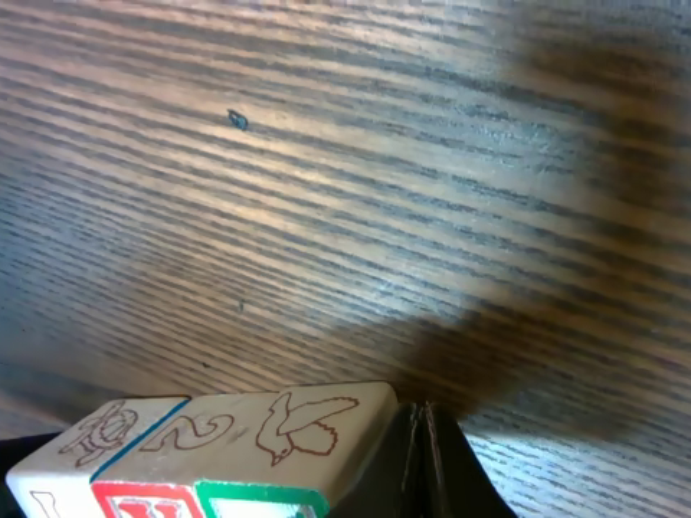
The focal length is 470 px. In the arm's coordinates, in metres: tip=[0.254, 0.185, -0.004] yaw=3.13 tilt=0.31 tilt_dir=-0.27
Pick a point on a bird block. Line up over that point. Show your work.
Bird block: at (308, 423)
Spot straight below the gripper: (425, 409)
Gap right in the picture ≈ -0.021 m
Gap up in the picture ≈ 0.000 m
Picture right, in the arm's axes = (cos(yaw), sin(yaw)) = (cos(3.13), sin(3.13)) = (-1.000, 0.012)
Picture up, in the arm's axes = (-sin(yaw), cos(yaw)) = (-0.012, -1.000)
Move = gap right × picture right + gap up × picture up = -0.021 × (-1.000, 0.012) + 0.000 × (-0.012, -1.000) = (0.021, 0.000) m
New position = tip + move = (0.254, 0.185) + (0.021, 0.000) = (0.275, 0.185) m
Distance to move = √(0.021² + 0.000²) = 0.021 m
Lined up before moving (within 0.02 m)? 0.021 ≥ 0.02, so no
